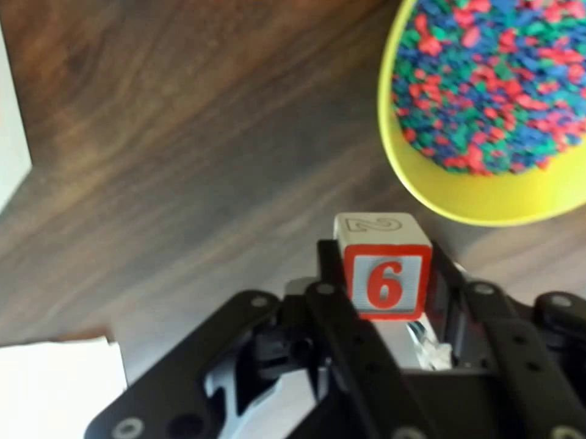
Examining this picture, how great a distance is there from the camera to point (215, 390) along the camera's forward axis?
3.66 inches

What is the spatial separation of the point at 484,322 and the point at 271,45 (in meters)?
0.187

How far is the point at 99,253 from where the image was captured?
296mm

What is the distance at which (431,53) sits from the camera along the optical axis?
0.219m

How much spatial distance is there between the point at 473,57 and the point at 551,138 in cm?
6.6

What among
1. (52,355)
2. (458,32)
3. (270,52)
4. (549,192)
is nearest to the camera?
(458,32)

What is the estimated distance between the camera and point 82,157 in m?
0.257

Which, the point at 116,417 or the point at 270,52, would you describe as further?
the point at 270,52

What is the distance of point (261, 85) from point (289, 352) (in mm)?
172

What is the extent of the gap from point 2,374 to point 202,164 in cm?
23.7

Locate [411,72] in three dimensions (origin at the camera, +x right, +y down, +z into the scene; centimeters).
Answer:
(5.9, -7.3, 22.3)

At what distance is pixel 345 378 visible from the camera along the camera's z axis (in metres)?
0.085

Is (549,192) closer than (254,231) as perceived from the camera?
Yes

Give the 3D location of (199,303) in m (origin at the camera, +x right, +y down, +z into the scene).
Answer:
(-0.071, 0.064, 0.339)

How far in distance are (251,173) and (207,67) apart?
0.070 metres

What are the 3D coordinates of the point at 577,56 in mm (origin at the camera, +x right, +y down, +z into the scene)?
(145, -83, 228)

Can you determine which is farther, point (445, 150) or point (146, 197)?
point (146, 197)

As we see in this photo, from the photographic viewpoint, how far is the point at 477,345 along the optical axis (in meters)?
0.105

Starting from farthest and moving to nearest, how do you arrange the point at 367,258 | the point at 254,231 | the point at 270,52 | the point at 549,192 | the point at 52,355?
the point at 52,355 > the point at 254,231 > the point at 549,192 > the point at 270,52 > the point at 367,258

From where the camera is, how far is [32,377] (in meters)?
0.350

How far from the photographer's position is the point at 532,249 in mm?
369

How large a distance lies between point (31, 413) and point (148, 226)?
21.7 cm

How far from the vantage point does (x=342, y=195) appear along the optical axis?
30.2cm
